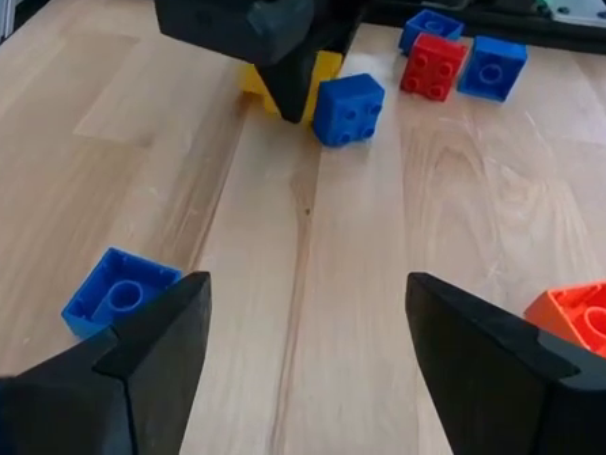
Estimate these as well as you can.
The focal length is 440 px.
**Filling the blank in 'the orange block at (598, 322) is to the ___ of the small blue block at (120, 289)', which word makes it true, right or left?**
right

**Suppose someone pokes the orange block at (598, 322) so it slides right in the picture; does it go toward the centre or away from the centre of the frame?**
away from the centre

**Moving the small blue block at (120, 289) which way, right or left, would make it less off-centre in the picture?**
right

